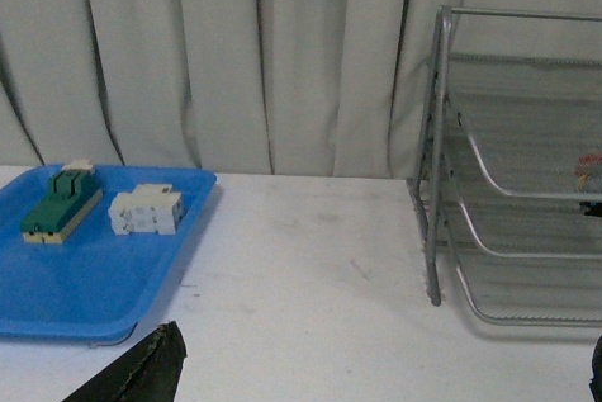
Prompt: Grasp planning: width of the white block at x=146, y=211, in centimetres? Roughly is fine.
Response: around 9 centimetres

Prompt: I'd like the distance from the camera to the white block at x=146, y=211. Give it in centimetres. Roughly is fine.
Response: around 59 centimetres

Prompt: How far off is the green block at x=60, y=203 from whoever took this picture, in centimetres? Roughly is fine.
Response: around 61 centimetres

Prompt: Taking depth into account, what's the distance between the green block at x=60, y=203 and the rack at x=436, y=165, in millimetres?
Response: around 445 millimetres

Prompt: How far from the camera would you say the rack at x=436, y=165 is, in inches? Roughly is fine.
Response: around 20 inches

